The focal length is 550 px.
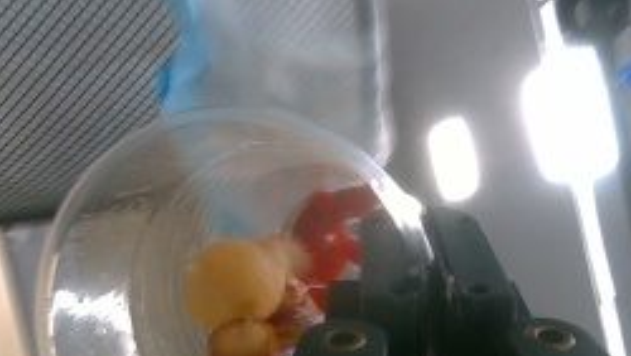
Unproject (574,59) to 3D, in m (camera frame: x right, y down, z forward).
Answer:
(1.316, -0.603, 2.718)

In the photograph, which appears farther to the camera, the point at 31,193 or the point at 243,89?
the point at 31,193

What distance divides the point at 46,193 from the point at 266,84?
0.122 m

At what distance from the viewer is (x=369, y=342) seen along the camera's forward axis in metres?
0.069

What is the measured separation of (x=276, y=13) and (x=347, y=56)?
0.029m

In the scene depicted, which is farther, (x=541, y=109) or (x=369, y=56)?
(x=541, y=109)

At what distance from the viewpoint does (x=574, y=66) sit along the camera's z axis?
8.955ft

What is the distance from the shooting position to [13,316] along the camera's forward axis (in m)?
0.459

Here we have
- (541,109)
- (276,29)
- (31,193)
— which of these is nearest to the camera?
(276,29)

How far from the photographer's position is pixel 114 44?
0.671ft

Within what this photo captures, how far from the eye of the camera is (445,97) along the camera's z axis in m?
3.026

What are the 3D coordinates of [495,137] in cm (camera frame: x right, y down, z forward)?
(100.0, -22.2, 297.9)

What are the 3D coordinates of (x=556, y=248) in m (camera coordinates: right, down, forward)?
(1.330, 0.389, 2.903)

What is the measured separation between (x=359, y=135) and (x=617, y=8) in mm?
2870

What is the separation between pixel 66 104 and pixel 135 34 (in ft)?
0.128

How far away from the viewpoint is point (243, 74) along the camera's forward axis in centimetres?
19.8

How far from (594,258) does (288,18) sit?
2.972 meters

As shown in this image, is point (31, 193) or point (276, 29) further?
point (31, 193)

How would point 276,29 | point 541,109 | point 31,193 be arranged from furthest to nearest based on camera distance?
point 541,109 > point 31,193 > point 276,29

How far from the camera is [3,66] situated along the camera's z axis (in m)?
0.204

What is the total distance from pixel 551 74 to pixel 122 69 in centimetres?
289.1

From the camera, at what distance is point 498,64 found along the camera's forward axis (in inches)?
112.54

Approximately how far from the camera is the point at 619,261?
2.568 metres
